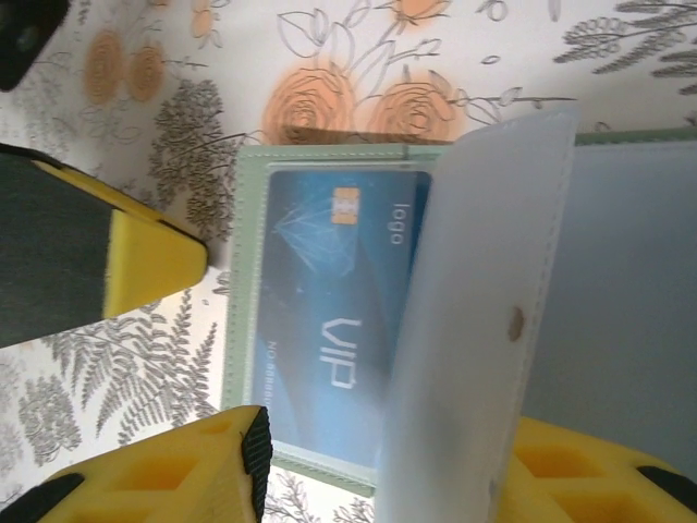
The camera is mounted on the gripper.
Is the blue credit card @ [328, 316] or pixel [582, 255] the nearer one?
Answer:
Pixel [582, 255] is the nearer one.
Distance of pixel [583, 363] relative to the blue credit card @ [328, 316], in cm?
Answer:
About 6.9 centimeters apart.
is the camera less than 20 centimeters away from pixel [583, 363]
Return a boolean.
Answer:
True
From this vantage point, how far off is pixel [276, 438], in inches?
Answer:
5.3 inches.
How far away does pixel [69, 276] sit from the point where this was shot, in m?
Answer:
I'd estimate 0.129 meters.
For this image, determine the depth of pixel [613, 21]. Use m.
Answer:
Roughly 0.102 meters.
